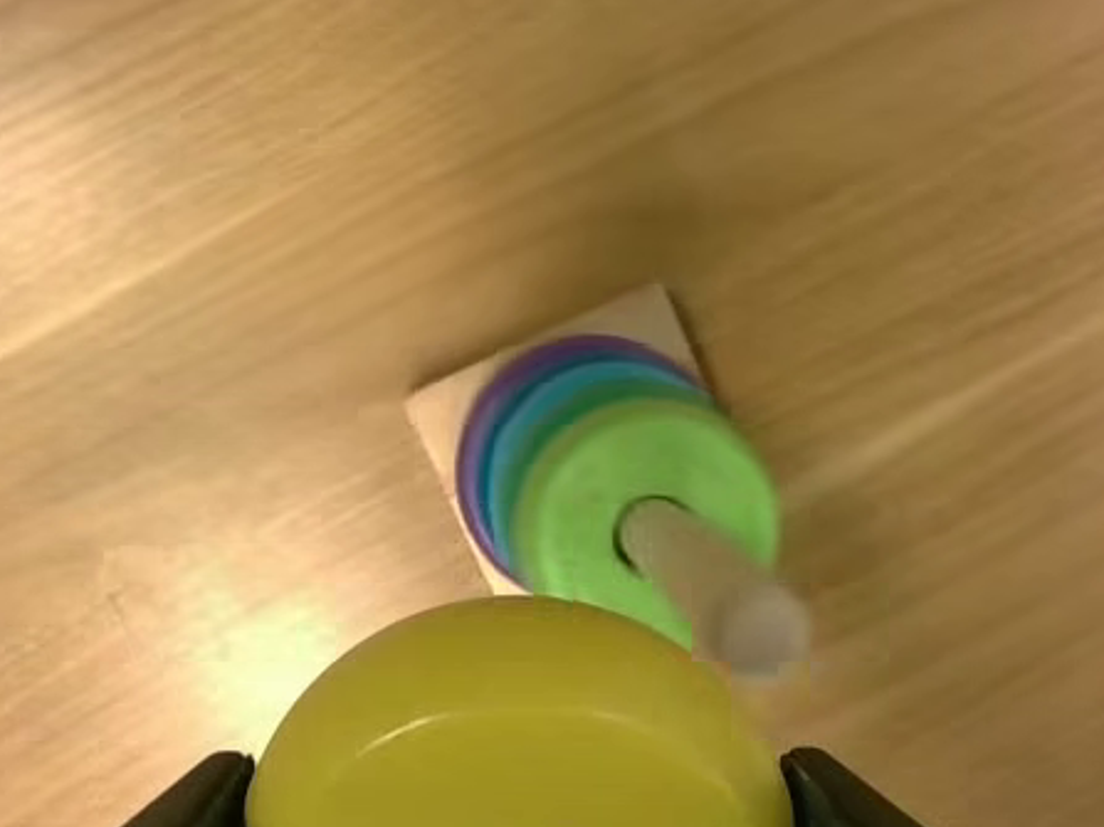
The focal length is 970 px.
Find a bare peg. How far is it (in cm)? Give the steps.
Pixel: (705, 576)
Opposite edges: (680, 613), (749, 556)
Size in pixels = √((749 − 680)² + (613 − 556)²) = 89 px
Actual size ≈ 1.3 cm
Distance from the camera = focal length × actual size / size in pixels = 970 × 1.3 / 89 = 14.2 cm
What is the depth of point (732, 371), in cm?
31.0
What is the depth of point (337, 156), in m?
0.29
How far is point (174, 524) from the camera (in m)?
0.31
